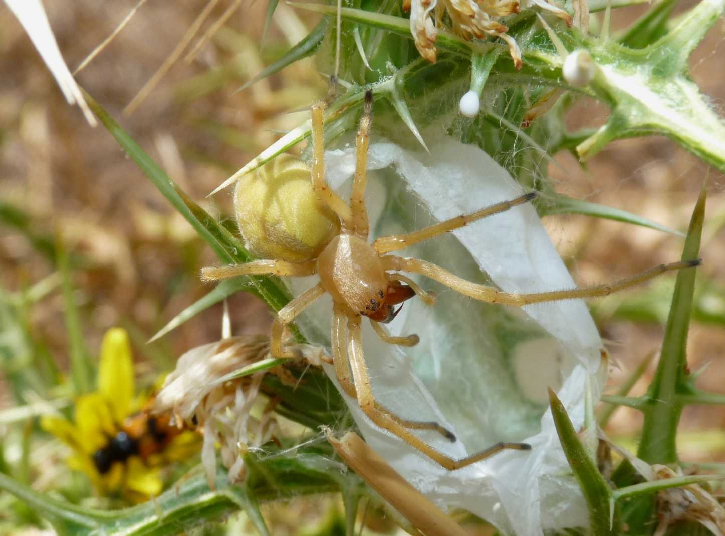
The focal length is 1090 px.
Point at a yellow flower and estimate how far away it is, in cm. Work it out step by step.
Position in the image: (120, 431)
Edge pixels: (105, 332), (142, 500)
Span in the image = sqrt((142 - 105)**2 + (500 - 332)**2) = 172 px
Physical span ~ 1.4 cm
Depth = focal length * physical span / span in the image = 1090 * 1.4 / 172 = 8.9 cm
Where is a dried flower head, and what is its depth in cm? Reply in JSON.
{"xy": [225, 397], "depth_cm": 6.8}
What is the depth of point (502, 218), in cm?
6.6
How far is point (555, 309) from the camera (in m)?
0.07
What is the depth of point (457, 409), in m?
0.07
